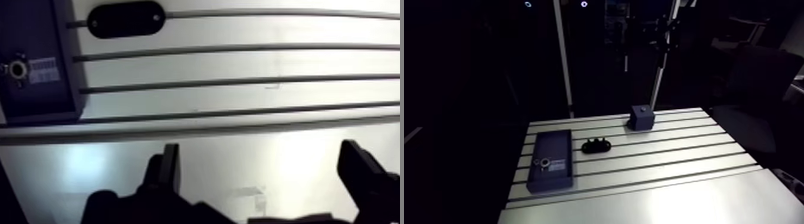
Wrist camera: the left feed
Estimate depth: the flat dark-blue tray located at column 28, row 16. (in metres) Approximately 0.402 m.
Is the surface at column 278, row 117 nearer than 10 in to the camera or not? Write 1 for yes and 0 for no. 0
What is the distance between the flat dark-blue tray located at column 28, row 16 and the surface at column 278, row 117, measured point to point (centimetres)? Approximately 39.9 cm.
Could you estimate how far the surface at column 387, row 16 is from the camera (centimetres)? Approximately 43.4 cm.
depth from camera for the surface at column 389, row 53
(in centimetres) Approximately 45.6 cm.
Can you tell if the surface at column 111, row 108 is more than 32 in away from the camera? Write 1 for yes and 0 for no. 0
